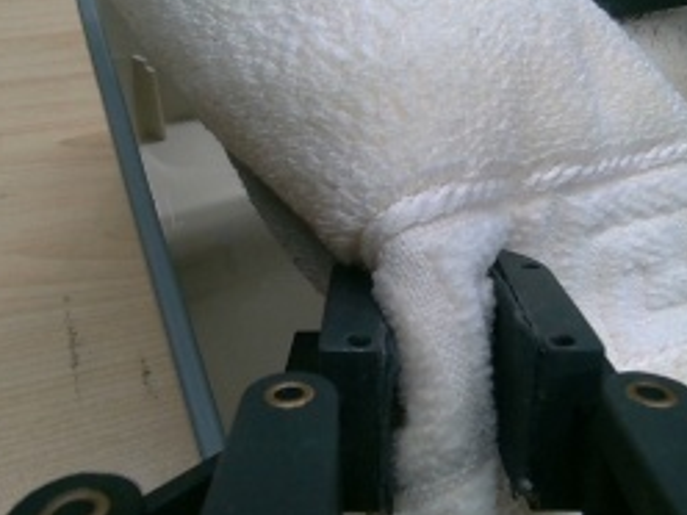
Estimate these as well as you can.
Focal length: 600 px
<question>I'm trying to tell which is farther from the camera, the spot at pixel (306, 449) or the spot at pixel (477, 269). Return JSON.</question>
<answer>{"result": "spot at pixel (477, 269)"}</answer>
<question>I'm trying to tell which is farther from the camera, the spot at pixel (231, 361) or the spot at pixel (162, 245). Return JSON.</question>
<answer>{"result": "spot at pixel (231, 361)"}</answer>
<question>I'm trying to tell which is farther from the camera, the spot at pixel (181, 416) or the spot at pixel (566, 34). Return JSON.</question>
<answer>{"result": "spot at pixel (181, 416)"}</answer>
